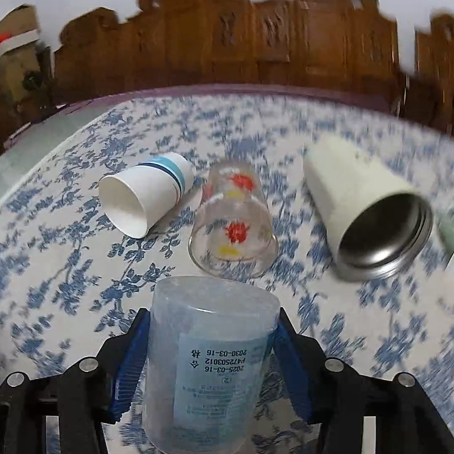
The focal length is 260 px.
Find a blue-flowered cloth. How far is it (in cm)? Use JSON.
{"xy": [44, 281], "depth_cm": 23.2}
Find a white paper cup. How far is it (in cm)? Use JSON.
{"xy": [138, 195], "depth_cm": 21.5}
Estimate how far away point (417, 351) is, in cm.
14.4
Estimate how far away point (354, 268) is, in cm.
19.0
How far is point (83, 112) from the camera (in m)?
0.684
